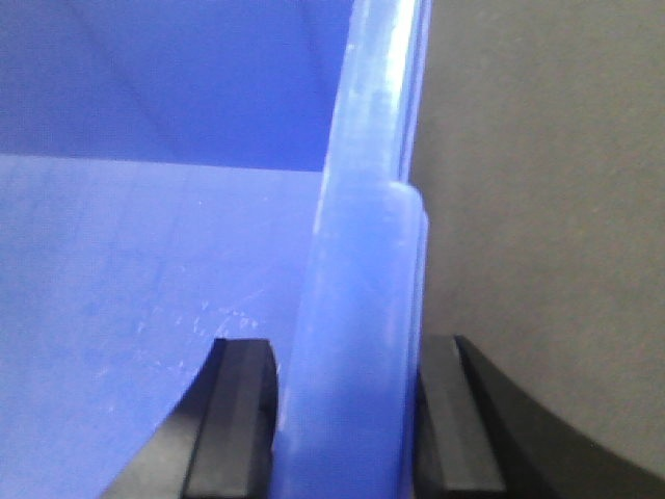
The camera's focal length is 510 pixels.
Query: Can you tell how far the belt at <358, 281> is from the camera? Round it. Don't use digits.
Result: Ten centimetres
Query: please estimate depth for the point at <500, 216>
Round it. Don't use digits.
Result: Forty-nine centimetres
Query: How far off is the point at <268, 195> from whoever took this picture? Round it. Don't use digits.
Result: Thirty-one centimetres
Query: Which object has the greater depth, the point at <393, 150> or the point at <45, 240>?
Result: The point at <45, 240>
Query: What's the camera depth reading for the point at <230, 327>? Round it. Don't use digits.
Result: Twenty-eight centimetres
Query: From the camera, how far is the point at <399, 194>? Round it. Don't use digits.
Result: Eleven centimetres
